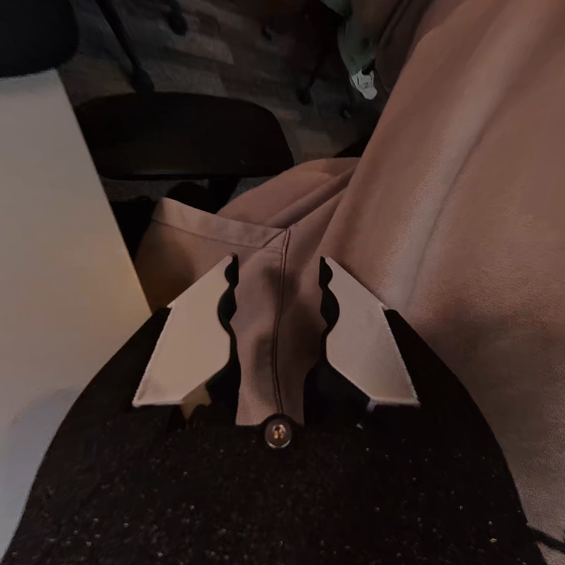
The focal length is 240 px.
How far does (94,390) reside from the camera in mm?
64

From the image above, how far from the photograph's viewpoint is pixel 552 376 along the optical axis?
81mm

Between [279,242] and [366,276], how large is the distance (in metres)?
0.088

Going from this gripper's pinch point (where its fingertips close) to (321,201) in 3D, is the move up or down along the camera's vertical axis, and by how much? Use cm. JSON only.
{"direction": "up", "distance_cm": 5.4}

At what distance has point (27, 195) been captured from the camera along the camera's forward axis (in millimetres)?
122

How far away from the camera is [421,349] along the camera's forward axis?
7.7cm

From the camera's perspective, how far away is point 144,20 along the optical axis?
0.937 m

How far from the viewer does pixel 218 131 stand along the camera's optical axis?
0.265 m

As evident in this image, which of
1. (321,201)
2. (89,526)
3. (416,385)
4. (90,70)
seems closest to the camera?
(89,526)

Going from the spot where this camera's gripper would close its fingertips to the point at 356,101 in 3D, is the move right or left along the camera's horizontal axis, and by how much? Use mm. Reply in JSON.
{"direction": "right", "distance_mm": 532}

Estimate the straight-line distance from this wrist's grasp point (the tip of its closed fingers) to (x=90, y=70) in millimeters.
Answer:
1144

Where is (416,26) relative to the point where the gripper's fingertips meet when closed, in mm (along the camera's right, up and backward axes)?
(101, 178, -26)

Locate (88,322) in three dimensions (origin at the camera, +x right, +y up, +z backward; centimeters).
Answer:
(-10.3, -2.1, -12.5)

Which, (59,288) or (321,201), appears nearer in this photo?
(59,288)

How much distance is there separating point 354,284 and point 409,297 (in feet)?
0.096

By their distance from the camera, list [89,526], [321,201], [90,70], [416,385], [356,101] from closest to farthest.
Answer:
1. [89,526]
2. [416,385]
3. [321,201]
4. [90,70]
5. [356,101]

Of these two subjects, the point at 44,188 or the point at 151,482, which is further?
the point at 44,188

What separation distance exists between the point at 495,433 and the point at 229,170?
0.956ft

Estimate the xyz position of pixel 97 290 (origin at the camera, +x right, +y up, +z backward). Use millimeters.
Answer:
(-101, -5, -130)

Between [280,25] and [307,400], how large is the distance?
2044mm

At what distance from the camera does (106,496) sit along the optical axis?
43 millimetres

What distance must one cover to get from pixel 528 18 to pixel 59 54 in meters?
0.235

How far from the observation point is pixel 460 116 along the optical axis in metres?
0.105

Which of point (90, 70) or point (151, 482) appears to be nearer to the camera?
point (151, 482)

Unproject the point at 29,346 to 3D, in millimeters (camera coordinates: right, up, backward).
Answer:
(-119, -30, -112)

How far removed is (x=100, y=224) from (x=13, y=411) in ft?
0.318

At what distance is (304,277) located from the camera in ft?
0.533
